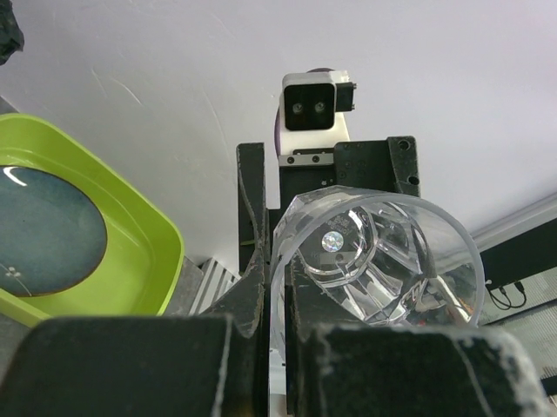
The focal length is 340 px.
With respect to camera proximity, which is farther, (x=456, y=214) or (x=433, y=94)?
(x=456, y=214)

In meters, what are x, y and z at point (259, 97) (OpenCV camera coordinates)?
(-0.043, -0.200, 0.609)

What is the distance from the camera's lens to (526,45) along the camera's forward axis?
53.4 cm

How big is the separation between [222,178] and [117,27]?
1.039 feet

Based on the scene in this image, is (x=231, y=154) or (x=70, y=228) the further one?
(x=231, y=154)

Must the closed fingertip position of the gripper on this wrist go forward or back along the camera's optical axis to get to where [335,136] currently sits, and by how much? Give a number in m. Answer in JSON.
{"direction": "forward", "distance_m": 0.141}

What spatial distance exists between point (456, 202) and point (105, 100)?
0.715 metres

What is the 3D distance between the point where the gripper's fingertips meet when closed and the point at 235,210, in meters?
0.604

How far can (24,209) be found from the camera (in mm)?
502

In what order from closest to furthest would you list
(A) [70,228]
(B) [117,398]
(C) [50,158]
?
1. (B) [117,398]
2. (A) [70,228]
3. (C) [50,158]

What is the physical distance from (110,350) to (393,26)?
616 mm

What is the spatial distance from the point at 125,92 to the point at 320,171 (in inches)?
19.71

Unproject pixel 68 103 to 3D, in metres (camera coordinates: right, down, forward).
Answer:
(-0.408, -0.200, 0.639)

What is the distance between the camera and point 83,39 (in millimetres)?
577

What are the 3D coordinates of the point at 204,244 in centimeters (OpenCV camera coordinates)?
(-18.5, 8.3, 80.1)

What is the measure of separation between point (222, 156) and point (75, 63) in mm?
303

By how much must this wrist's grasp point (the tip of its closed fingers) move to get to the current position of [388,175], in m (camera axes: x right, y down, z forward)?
(0.083, -0.046, 0.113)

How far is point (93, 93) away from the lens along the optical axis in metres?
0.626

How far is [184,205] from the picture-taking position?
29.36 inches

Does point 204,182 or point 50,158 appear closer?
point 50,158

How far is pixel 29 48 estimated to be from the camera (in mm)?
591

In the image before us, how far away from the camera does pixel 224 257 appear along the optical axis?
0.820m

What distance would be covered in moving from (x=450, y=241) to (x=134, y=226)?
62.8 centimetres

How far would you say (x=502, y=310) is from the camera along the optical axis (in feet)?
2.956

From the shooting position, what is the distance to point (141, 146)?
2.220ft

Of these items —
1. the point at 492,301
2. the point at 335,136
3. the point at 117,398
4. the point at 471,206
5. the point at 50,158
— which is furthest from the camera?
the point at 492,301

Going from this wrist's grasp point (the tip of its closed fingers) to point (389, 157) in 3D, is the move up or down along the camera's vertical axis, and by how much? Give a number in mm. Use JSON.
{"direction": "up", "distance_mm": 59}
